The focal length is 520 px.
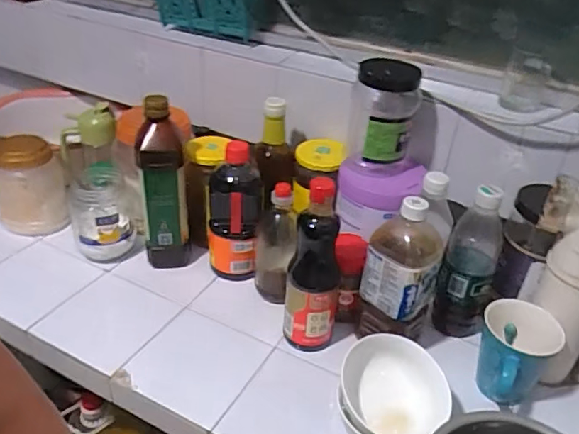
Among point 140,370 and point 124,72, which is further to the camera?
point 124,72

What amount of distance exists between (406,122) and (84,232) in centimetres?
50.7

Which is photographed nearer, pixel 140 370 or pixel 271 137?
pixel 140 370

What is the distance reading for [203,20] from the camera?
896mm

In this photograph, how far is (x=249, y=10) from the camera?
2.886 ft

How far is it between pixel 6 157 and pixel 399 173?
61.3 centimetres

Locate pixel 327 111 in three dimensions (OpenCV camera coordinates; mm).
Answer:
(59, -163, 801)

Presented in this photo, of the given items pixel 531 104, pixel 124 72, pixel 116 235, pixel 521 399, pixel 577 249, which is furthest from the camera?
pixel 124 72

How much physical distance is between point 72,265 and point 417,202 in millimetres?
545

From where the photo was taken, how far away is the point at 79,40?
1.02 meters

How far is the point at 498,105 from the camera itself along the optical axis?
75.0cm

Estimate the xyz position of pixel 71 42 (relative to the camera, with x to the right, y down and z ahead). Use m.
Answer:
(-0.438, -0.351, 1.039)

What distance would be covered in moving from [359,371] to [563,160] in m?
0.38

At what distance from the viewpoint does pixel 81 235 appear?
2.604ft

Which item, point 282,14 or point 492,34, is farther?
point 282,14

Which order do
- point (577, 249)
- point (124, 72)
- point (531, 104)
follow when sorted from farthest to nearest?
point (124, 72) → point (531, 104) → point (577, 249)

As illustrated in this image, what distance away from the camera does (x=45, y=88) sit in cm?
113.3

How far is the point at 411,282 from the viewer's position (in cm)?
61.2

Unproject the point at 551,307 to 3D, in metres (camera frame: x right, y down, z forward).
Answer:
(0.319, 0.110, 0.631)

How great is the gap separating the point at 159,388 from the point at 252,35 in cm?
58.0

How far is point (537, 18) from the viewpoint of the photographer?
0.73 m

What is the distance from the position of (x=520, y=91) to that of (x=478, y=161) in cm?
11.2

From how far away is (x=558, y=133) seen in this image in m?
0.68
